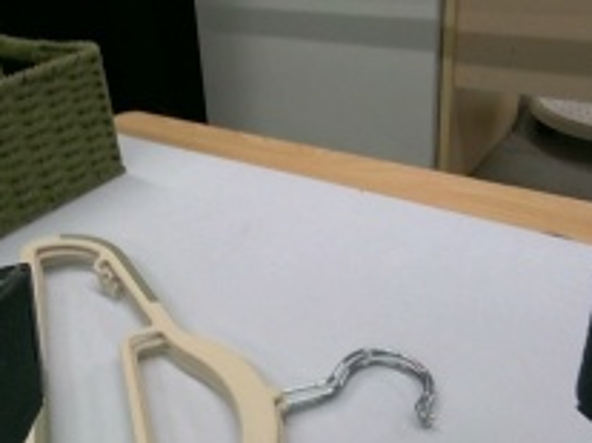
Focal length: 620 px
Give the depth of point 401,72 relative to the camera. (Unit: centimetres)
approximately 159.4 cm

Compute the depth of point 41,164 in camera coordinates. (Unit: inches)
approximately 20.2 in

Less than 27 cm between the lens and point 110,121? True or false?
false

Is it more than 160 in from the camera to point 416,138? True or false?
false

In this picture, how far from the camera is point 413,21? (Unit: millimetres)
approximately 1521 mm

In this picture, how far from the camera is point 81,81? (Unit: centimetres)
approximately 52.9 cm

